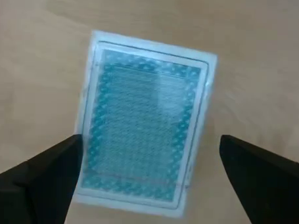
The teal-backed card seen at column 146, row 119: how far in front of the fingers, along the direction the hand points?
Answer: 0.009m.
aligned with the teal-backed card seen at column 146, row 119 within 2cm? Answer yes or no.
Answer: Yes.
